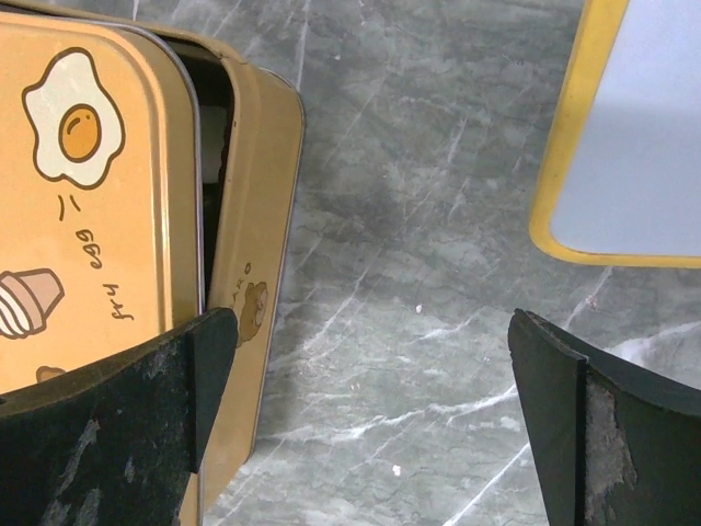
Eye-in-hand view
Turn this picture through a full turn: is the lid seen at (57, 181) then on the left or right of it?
left
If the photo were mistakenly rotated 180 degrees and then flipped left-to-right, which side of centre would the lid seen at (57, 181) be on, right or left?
left
